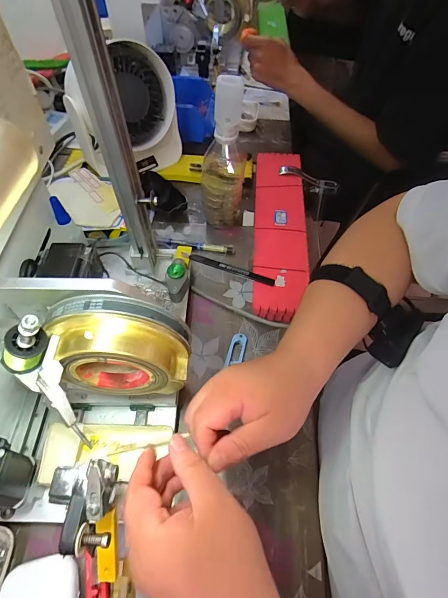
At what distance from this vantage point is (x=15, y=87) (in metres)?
0.318

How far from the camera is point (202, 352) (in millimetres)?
460

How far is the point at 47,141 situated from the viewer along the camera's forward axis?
14.31 inches

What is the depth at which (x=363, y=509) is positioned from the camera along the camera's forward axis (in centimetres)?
32.3

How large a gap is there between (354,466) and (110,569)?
235 millimetres

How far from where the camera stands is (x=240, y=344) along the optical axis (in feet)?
1.519

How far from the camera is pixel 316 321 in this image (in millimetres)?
329

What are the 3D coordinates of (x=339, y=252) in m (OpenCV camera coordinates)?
(0.119, -0.048, 0.361)

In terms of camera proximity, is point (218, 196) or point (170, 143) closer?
point (218, 196)

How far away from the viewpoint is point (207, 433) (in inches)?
10.35

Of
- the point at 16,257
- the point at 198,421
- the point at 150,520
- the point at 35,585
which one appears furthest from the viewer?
the point at 16,257

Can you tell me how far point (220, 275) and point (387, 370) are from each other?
0.866 ft

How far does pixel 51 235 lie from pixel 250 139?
0.440 m

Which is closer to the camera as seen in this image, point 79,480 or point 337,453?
point 79,480

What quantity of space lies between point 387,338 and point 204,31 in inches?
28.89

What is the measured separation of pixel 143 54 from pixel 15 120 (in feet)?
0.990

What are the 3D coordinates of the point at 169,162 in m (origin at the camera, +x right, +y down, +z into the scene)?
(-0.101, -0.252, 0.648)

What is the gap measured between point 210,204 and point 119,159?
0.195 meters

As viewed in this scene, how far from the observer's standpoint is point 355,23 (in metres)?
0.873

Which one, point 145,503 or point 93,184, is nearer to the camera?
point 145,503

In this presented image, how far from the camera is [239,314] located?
49.1cm

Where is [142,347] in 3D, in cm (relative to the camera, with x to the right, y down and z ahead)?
(-6.1, 3.7, 26.6)

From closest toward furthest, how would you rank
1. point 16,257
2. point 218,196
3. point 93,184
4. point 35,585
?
point 35,585
point 16,257
point 218,196
point 93,184
